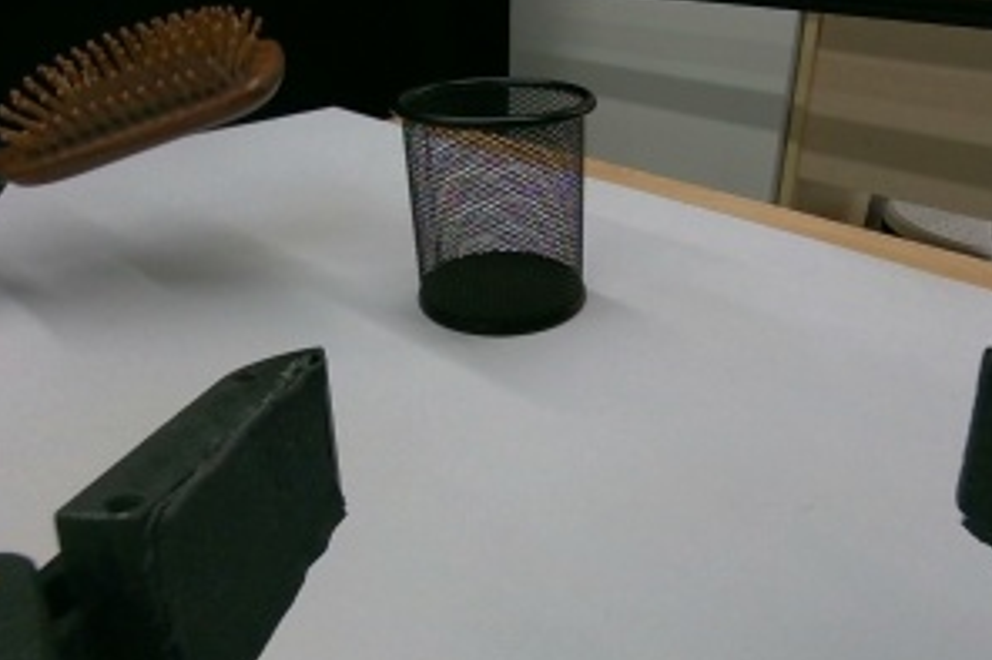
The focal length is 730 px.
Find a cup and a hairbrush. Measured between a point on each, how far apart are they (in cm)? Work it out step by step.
Cup: at (494, 128), depth ~ 28.6 cm
Hairbrush: at (179, 75), depth ~ 33.3 cm
Gap across the image ~ 15.6 cm
Depth gap = 33.3 - 28.6 = 4.7 cm
Straight-line distance = sqrt(gap across the image**2 + depth gap**2) = sqrt(15.6**2 + 4.7**2) = 16.3 cm
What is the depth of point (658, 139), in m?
1.654
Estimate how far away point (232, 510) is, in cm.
7.0
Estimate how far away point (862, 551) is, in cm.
22.2
